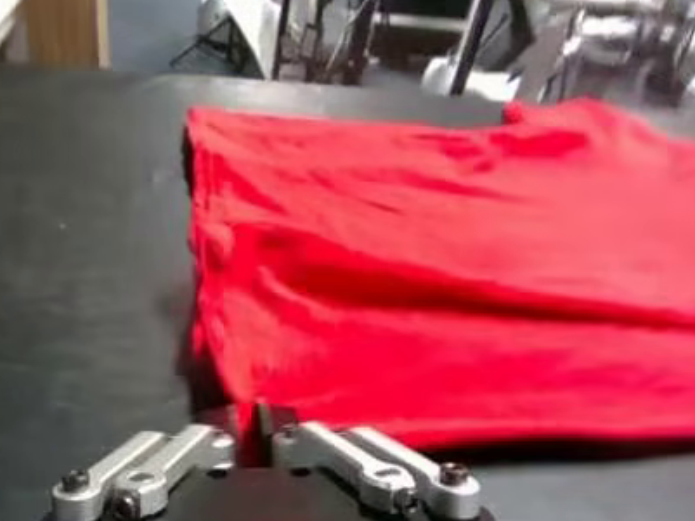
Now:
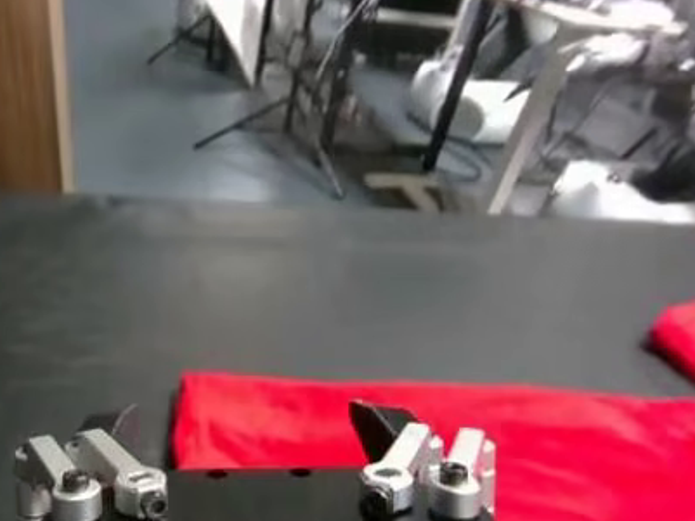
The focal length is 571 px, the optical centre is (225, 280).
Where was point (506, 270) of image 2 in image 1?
[452, 120]
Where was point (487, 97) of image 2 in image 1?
[492, 87]
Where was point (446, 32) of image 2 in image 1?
[455, 34]
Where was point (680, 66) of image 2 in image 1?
[661, 37]
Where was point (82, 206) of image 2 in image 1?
[129, 77]
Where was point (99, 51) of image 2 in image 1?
[125, 55]
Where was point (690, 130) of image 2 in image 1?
[684, 102]
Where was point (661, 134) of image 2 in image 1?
hidden
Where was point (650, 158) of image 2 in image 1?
hidden
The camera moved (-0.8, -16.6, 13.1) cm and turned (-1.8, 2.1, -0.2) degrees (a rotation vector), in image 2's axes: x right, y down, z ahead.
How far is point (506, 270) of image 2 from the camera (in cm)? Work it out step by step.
In image 1: (452, 120)
Lens distortion: small
Without the rotation = (452, 120) rotated by (1.8, -2.1, 0.2) degrees = (431, 104)
Shift in y = 104 - 270 = -166 px
Pixels from centre = 104 - 280 = -176 px
Depth = (focal length * move down - pixels from centre * move ahead) / shift = (571 * (-16.6) - (-176) * 13.1) / (-166) = (-9478.6 - (-2305.6)) / (-166) = -7173 / (-166) = 43.2 cm
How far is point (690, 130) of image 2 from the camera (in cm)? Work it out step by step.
In image 1: (684, 102)
Lens distortion: too large to triangulate
Depth by eye: about 166.6 cm
